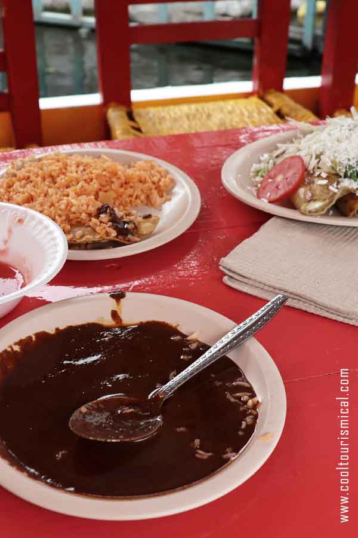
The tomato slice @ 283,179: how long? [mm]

54

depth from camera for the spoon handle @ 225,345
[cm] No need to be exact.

71

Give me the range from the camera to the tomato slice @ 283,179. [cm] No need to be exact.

92

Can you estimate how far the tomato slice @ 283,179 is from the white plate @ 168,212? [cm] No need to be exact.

11

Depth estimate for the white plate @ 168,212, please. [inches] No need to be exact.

36

